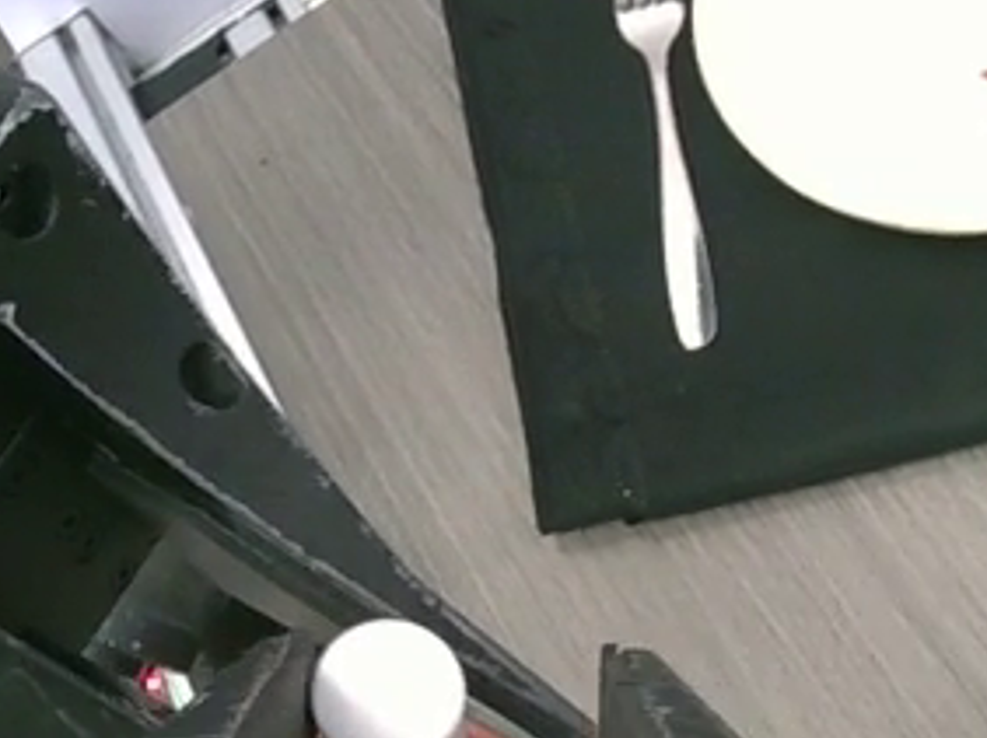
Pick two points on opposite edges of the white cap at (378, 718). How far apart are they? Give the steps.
True size ≈ 1.5 cm
Endpoints: (316, 718), (463, 718)
Size in pixels = 463 - 316 = 147 px
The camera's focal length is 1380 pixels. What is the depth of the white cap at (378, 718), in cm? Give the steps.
Depth = focal length · true size / size in pixels = 1380 · 1.5 / 147 = 14.1 cm
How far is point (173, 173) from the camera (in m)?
0.611
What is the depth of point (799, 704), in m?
0.462
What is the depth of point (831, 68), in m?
0.508
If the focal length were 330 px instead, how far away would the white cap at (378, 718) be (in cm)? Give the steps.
Depth = focal length · true size / size in pixels = 330 · 1.5 / 147 = 3.4 cm
